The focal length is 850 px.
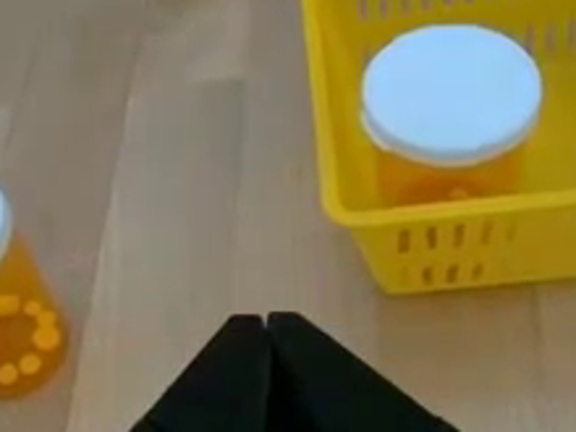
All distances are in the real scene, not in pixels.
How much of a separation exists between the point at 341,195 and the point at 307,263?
0.058 meters

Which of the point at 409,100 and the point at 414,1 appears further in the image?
the point at 414,1

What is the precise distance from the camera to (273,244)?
284 mm

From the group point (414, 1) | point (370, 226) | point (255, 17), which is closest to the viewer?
point (370, 226)

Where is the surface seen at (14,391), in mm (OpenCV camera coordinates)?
(-85, 54, 256)

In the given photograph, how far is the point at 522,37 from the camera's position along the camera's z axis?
305 millimetres

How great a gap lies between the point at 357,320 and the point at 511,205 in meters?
0.069

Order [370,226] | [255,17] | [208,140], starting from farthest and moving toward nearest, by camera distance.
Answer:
[255,17] > [208,140] > [370,226]

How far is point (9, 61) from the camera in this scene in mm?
358

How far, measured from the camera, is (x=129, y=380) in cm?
25.8

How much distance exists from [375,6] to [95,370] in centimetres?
15.2

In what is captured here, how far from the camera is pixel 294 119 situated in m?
0.318

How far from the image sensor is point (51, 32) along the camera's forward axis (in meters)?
0.367

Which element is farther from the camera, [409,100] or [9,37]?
[9,37]

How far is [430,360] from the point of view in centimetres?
25.3

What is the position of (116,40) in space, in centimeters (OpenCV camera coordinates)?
(-7.4, -7.5, 35.8)

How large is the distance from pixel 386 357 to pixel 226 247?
6.6cm

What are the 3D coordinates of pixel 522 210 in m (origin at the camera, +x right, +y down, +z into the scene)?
(0.056, -0.001, 0.214)

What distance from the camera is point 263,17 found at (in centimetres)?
35.6

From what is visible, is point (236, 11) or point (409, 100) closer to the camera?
point (409, 100)

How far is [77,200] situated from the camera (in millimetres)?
306

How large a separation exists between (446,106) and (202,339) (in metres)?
0.104

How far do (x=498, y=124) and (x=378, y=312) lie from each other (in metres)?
0.076
